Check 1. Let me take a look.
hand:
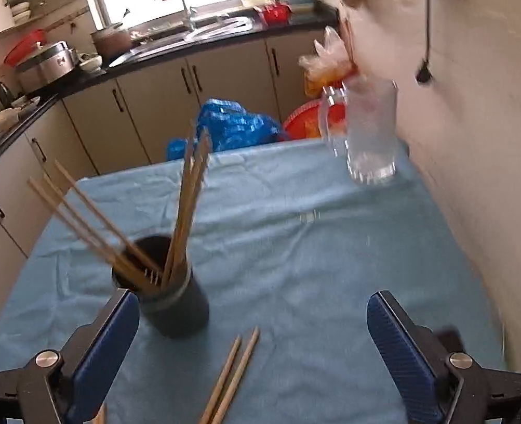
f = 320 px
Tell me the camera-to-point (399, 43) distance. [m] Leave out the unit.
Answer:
0.673
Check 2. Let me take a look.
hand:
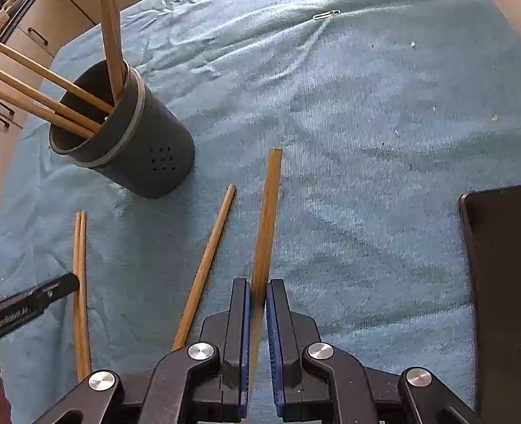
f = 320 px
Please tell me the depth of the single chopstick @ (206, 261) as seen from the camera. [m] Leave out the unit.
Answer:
0.229
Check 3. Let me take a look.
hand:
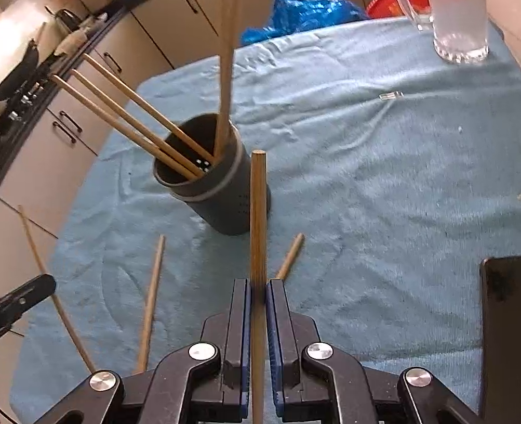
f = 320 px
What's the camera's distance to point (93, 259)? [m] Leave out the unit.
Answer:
0.404
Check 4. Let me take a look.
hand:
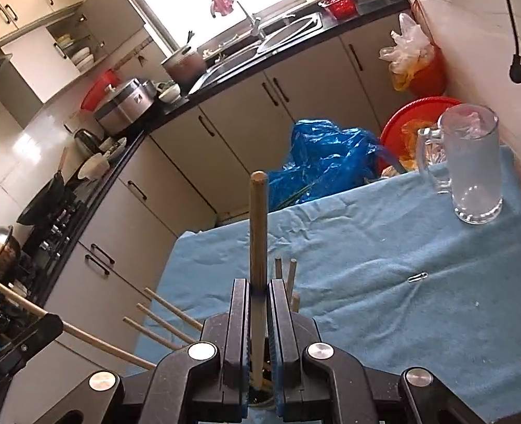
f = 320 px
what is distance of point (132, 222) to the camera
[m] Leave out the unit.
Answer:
1.387
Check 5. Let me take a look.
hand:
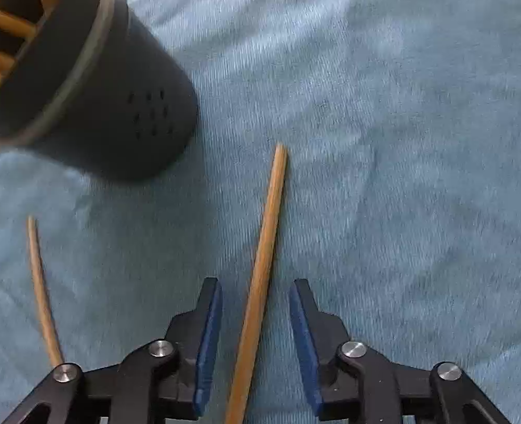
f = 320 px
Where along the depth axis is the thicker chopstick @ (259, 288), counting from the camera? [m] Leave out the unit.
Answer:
0.129
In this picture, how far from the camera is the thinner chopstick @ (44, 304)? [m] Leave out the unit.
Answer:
0.162
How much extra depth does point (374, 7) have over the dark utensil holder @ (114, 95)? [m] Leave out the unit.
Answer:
0.041
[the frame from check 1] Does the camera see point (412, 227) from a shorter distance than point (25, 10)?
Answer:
Yes.
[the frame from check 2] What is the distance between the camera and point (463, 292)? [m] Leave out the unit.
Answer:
0.166
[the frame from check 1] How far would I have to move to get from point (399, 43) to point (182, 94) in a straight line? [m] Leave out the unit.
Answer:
1.051
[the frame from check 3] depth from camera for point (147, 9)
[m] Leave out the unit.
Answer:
1.312
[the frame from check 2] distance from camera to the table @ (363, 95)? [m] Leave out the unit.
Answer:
0.234
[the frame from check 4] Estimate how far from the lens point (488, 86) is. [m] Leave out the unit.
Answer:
0.604
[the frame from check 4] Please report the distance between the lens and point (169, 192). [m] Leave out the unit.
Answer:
1.678
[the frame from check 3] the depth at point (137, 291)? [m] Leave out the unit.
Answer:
0.342
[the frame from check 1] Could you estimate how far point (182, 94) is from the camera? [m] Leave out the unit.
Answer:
1.417
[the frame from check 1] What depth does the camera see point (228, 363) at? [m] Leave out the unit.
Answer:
0.308
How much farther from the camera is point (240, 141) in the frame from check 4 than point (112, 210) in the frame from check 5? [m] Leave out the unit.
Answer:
1.434
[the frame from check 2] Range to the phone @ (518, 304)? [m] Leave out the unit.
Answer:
0.142
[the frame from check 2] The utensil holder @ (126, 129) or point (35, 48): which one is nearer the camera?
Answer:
utensil holder @ (126, 129)
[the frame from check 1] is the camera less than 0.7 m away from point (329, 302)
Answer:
Yes.
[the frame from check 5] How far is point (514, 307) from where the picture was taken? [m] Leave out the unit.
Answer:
0.102
